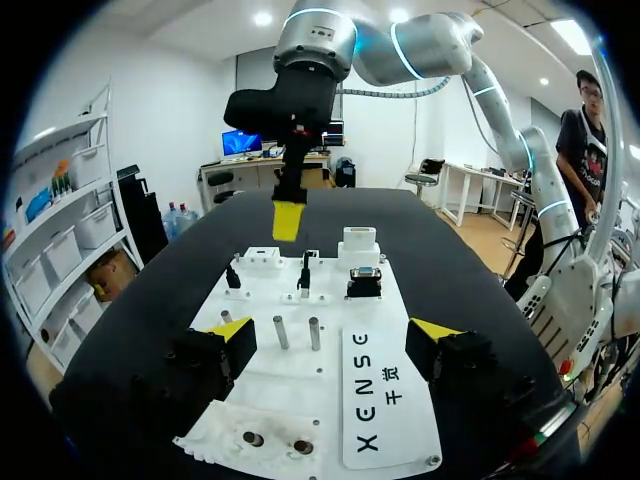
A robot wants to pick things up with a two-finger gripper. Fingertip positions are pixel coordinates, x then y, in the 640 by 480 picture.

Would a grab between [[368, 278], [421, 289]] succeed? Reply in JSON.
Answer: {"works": false, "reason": "misses"}

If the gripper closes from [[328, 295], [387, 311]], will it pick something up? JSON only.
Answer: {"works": false, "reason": "slips"}

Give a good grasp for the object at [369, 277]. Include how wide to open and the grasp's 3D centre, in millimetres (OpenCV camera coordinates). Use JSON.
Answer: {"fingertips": [[346, 283], [383, 298]], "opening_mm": 50, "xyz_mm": [40, 54, 240]}

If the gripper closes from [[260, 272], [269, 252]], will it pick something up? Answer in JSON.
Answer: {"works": true}

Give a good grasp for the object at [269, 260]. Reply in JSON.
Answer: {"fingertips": [[239, 268], [281, 253]]}

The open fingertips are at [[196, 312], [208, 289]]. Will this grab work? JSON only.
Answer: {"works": false, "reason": "misses"}

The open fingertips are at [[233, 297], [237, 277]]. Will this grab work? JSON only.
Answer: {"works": true}

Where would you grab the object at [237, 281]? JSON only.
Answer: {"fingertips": [[216, 288], [254, 285]]}

